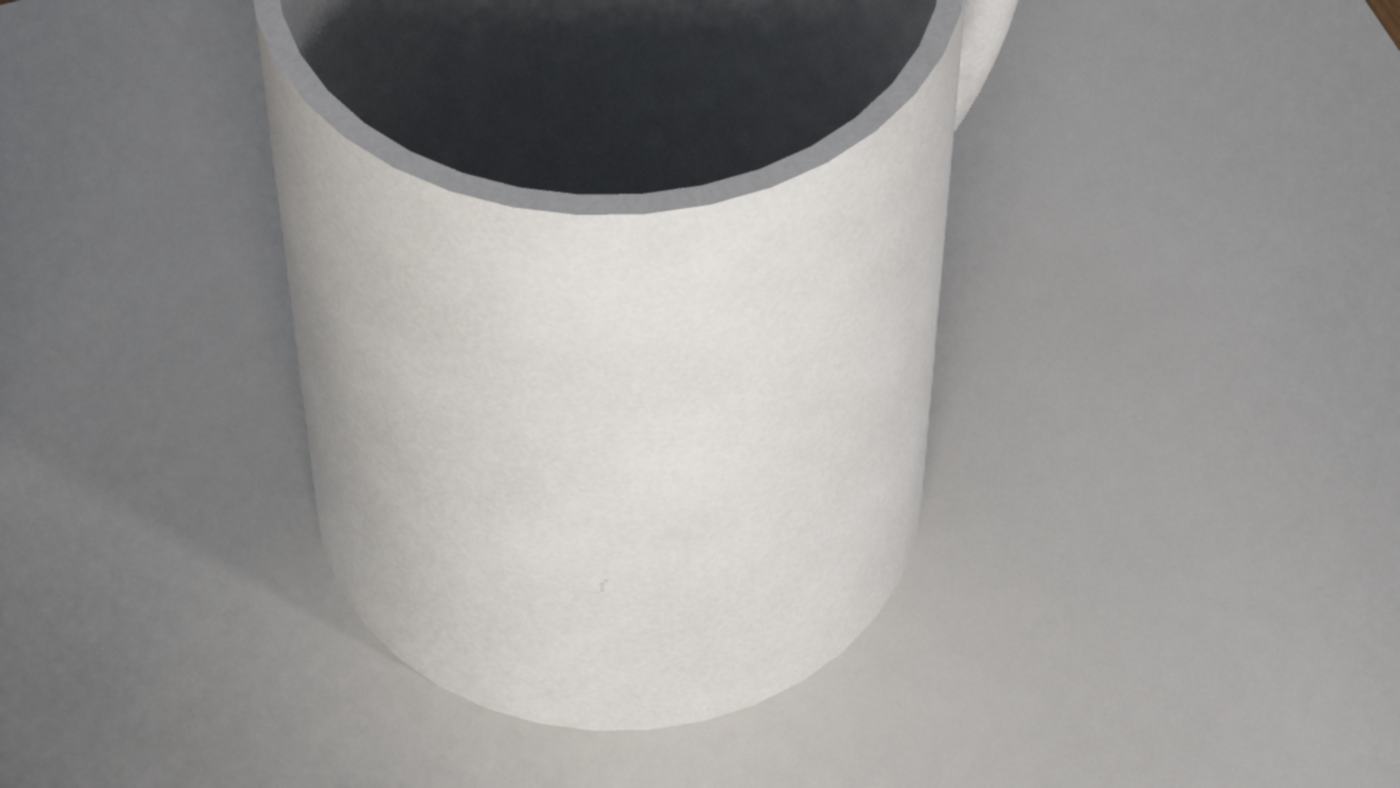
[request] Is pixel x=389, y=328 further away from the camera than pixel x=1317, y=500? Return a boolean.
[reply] false
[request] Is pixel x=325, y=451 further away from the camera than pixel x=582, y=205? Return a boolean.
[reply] true
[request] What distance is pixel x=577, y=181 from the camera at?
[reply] around 0.502 meters
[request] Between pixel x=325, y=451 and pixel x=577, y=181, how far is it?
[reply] around 0.066 meters
